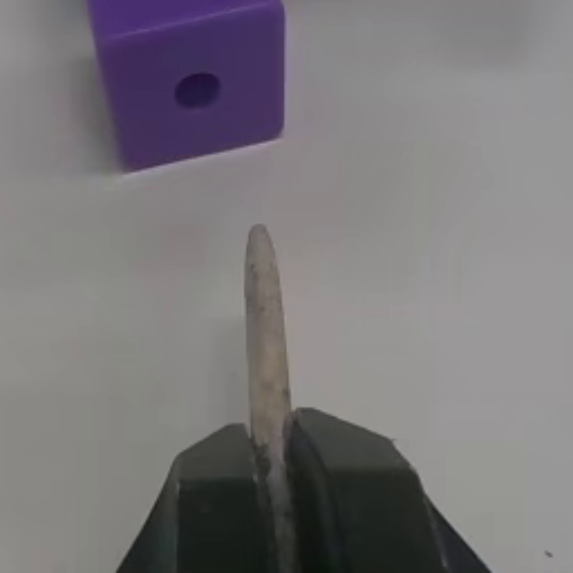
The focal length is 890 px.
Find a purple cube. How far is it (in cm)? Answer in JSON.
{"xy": [186, 12], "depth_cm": 13.0}
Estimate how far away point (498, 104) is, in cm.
15.2
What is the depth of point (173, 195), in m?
0.148
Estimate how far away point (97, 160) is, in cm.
15.2
